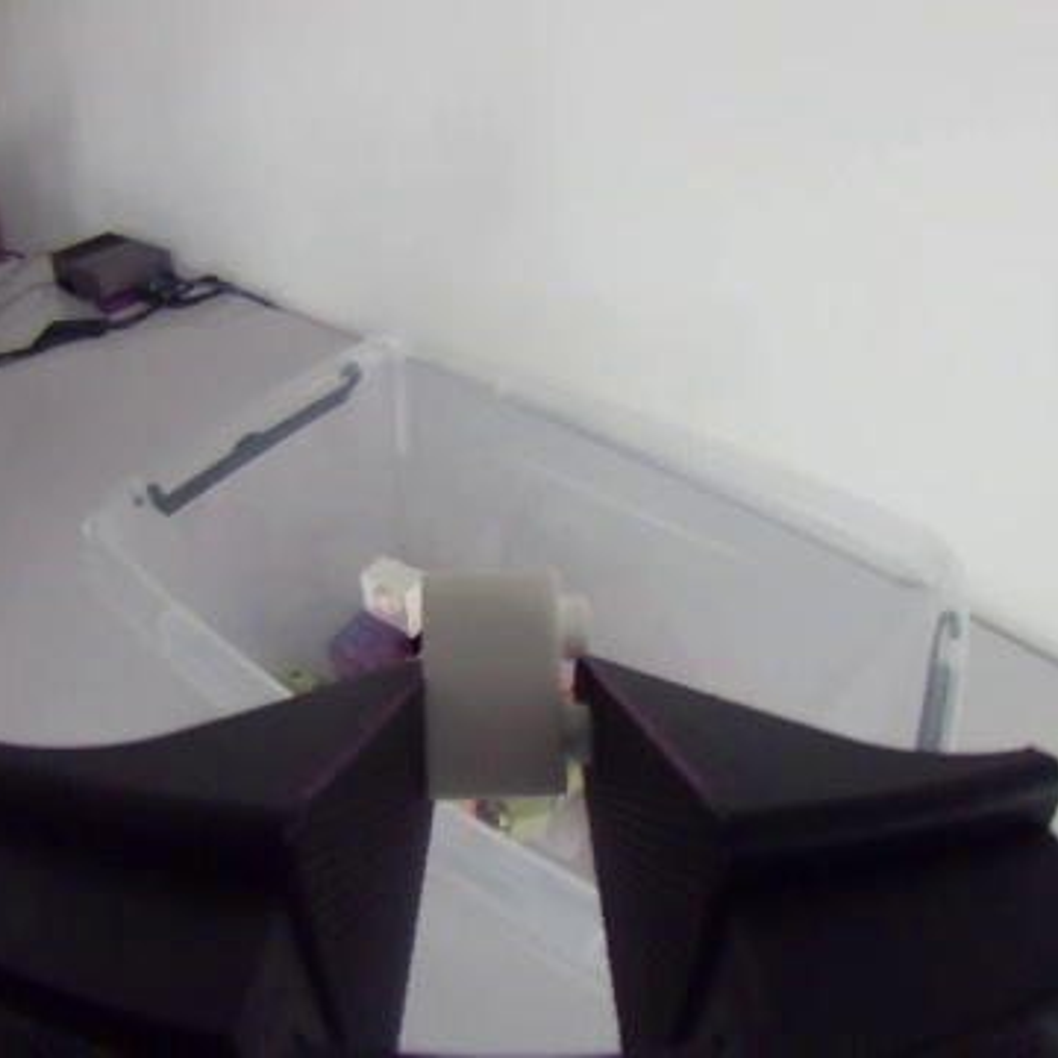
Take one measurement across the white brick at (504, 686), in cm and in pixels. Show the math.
Actual span ≈ 3.4 cm
Edges: (504, 571), (504, 794)
Span in pixels = 794 - 571 = 223 px
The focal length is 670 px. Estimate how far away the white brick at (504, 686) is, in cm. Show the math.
Depth = focal length · actual span / span in pixels = 670 · 3.4 / 223 = 10.2 cm
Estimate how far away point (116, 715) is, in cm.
32.6
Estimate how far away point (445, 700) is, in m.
0.10
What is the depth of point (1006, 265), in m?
0.32
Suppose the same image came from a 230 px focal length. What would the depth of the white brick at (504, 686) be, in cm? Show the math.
Depth = focal length · actual span / span in pixels = 230 · 3.4 / 223 = 3.5 cm
